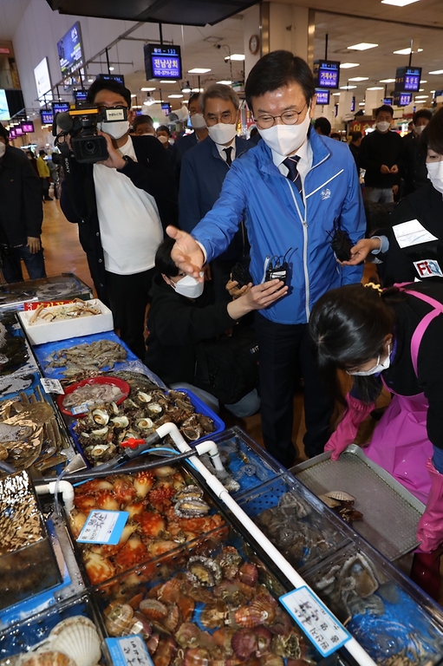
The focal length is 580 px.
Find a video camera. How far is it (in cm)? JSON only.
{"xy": [86, 130], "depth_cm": 252.0}
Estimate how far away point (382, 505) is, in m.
1.973
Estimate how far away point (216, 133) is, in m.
2.929
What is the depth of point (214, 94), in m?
2.943
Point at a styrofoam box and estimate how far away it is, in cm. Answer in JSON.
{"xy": [67, 325], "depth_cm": 262.8}
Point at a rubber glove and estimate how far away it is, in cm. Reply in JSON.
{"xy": [348, 426], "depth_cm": 211.8}
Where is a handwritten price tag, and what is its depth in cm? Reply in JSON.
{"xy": [315, 620], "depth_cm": 126.5}
